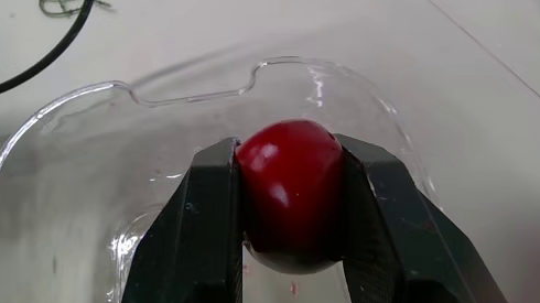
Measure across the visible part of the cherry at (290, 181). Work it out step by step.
Real span: about 3.0 cm
Endpoints: (290, 120), (290, 272)
Span in pixels = 272 - 120 = 152 px
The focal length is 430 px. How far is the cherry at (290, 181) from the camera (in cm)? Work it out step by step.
Distance = focal length * real span / span in pixels = 430 * 3.0 / 152 = 8.5 cm
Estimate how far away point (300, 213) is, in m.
0.078
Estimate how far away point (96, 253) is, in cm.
21.6
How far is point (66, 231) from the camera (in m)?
0.224
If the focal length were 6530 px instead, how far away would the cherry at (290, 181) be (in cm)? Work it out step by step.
Distance = focal length * real span / span in pixels = 6530 * 3.0 / 152 = 128.9 cm
